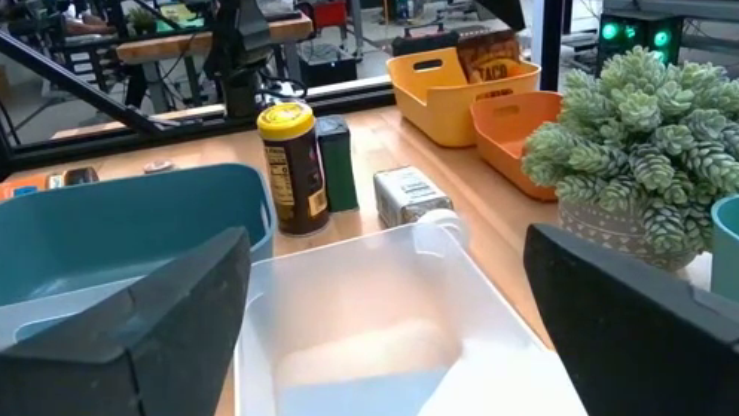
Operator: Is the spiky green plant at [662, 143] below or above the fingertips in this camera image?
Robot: above
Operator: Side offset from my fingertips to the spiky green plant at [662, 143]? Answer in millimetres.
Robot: 176 millimetres right
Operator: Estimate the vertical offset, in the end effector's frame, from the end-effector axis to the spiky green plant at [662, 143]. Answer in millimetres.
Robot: 27 millimetres down
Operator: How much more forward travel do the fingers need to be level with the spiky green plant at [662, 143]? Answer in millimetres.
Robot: approx. 170 millimetres
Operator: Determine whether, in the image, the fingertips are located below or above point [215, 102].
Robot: below
